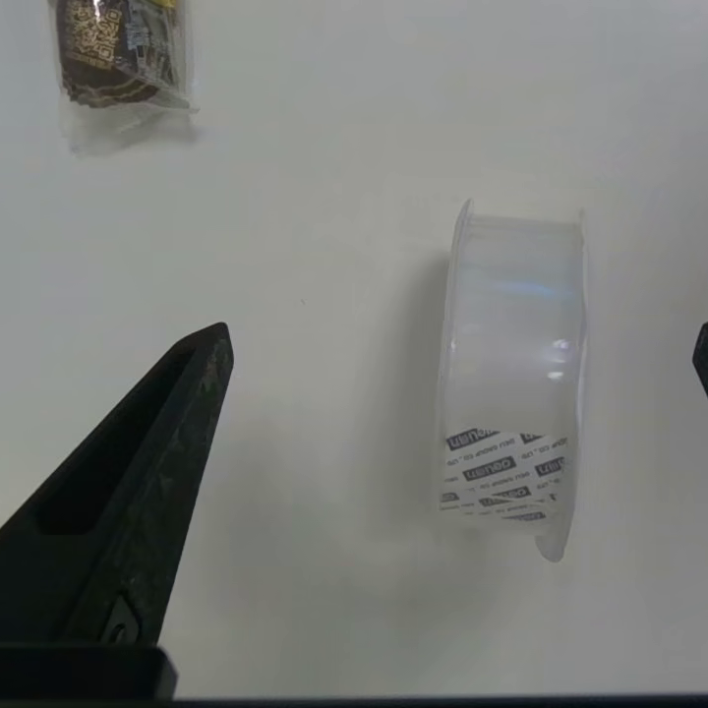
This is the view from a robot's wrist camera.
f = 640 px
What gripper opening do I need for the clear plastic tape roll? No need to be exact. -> 3 centimetres
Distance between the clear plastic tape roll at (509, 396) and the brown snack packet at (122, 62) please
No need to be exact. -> 19 centimetres
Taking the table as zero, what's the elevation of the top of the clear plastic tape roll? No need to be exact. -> 11 centimetres
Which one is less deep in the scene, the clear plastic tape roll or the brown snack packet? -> the clear plastic tape roll
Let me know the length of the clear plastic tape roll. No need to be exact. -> 9 centimetres
